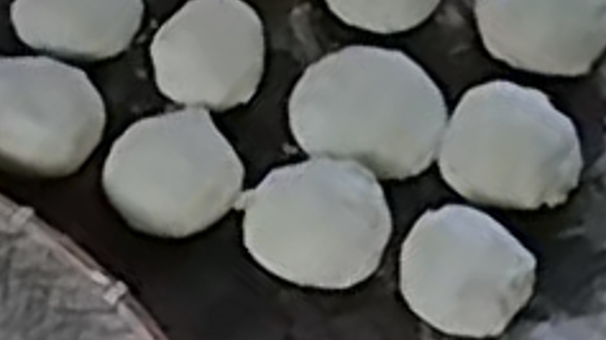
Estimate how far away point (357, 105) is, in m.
0.91
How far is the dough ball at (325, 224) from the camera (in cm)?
89.1
